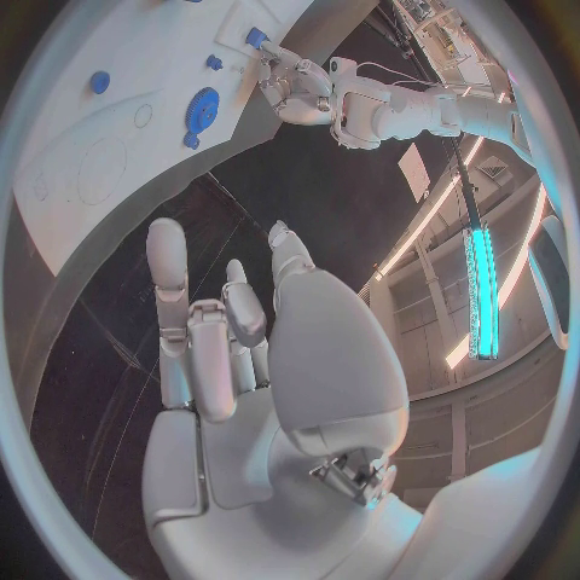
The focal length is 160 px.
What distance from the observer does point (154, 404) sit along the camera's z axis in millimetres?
485

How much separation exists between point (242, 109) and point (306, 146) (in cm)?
69.9

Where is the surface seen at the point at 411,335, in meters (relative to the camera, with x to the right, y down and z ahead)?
(2.181, 0.638, 2.256)

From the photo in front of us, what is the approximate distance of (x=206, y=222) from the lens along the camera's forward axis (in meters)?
0.748

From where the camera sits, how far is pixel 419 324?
86.14 inches

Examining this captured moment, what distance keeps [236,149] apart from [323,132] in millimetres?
679

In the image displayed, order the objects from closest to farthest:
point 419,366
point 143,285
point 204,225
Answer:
point 143,285
point 204,225
point 419,366

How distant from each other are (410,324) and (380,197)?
230.0 centimetres

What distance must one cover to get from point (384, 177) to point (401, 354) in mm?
2408

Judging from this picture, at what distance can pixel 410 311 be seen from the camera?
2.367 meters

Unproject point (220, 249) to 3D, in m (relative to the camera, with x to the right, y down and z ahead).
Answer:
(-0.328, -0.163, 0.791)

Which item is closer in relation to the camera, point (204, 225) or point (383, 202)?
point (204, 225)

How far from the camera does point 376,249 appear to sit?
1076 millimetres

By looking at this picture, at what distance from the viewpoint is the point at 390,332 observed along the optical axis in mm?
2161

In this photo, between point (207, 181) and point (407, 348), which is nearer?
point (207, 181)

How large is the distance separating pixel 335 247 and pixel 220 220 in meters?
0.744

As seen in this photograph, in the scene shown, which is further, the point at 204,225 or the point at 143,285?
the point at 204,225

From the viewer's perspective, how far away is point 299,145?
81.3 centimetres

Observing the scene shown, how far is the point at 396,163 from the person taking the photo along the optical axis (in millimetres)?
824

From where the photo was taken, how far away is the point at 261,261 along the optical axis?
924 millimetres

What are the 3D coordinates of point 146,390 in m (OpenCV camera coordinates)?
(-0.567, 0.337, 0.478)

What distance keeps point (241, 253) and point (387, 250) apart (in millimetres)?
1033

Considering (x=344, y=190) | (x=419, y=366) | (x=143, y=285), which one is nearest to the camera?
(x=143, y=285)
